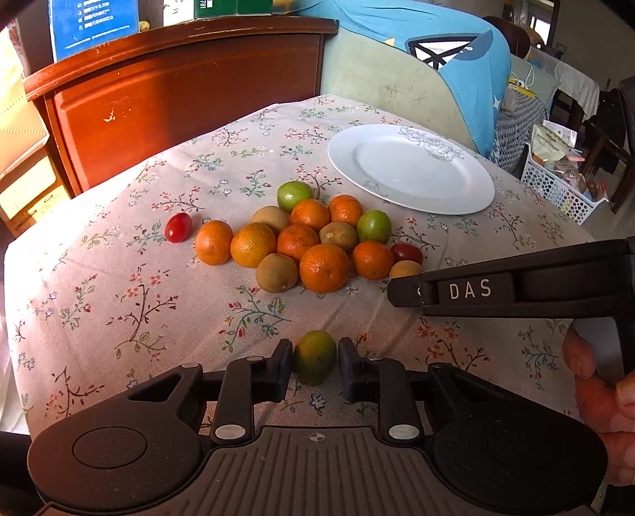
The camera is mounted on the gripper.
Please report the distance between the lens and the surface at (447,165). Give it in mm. about 336 millimetres
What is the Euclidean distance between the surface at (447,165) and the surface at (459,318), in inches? about 9.1 inches
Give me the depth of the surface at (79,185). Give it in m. about 0.274 metres
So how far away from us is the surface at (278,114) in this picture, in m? about 0.404 metres
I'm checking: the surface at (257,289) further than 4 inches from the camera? yes
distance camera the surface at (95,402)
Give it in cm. about 12.7 centimetres
